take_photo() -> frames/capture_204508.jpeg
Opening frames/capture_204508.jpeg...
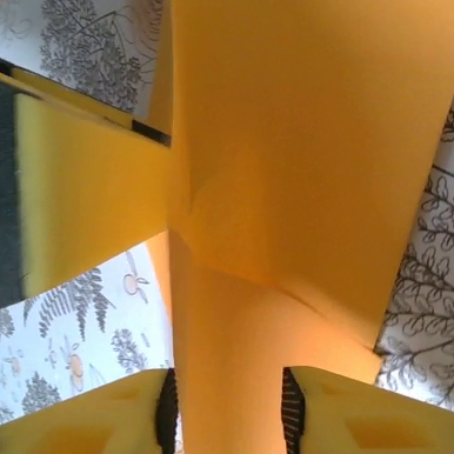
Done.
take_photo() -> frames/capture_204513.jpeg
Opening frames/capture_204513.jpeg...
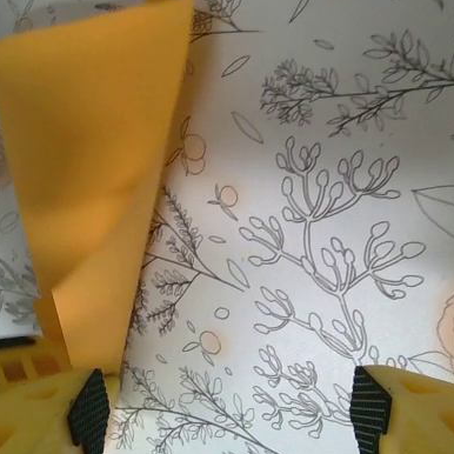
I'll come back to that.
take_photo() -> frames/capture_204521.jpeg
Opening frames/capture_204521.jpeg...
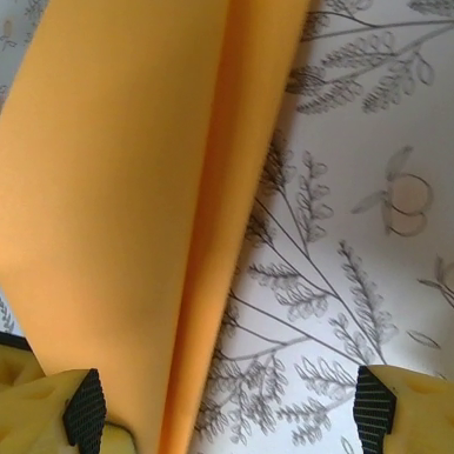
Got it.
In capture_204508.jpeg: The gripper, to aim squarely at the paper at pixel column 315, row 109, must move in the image up.
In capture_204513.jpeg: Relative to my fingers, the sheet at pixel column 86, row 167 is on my left.
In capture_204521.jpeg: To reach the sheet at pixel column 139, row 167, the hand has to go left.
